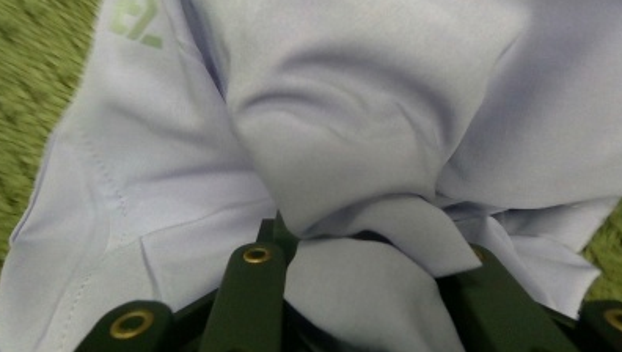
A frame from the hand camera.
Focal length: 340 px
Could you estimate how far the cloth @ x=355, y=109 is from the camera? I need it in cm.
8 centimetres
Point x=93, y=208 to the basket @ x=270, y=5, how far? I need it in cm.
No basket visible
